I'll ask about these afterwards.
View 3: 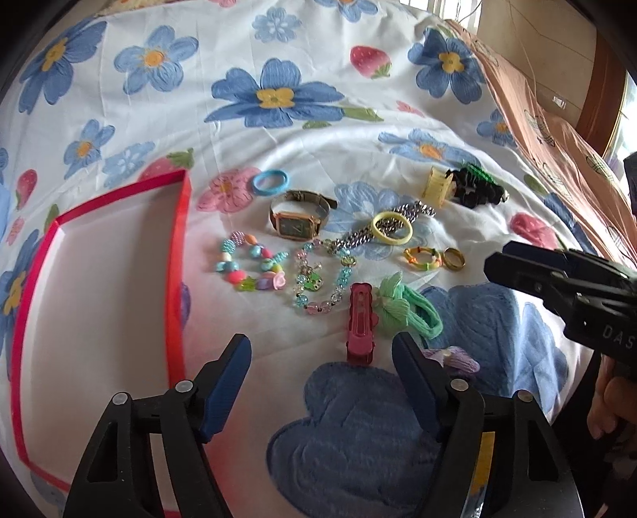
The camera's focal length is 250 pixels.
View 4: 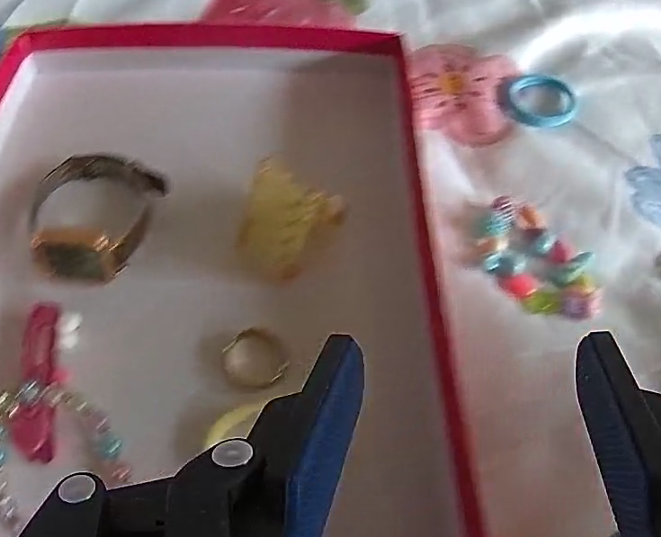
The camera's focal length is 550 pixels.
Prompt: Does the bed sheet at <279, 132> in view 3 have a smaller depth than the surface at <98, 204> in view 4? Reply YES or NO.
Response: NO

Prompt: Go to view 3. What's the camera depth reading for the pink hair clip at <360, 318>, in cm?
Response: approx. 14.9cm

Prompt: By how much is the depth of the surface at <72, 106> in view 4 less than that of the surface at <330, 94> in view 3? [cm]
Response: 17.0cm

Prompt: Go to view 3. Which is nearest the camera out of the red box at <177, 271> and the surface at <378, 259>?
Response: the red box at <177, 271>

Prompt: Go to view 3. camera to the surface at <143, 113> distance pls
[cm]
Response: approx. 31.7cm

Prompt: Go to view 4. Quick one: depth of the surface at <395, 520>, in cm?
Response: approx. 17.4cm

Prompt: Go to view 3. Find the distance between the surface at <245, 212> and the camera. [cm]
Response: approx. 23.1cm

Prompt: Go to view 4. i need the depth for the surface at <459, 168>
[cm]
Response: approx. 27.0cm

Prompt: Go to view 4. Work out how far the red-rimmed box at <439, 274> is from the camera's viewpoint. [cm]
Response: approx. 19.0cm

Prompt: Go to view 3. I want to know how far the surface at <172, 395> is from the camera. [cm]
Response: approx. 6.5cm

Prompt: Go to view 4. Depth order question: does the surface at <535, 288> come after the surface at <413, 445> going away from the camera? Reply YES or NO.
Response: YES

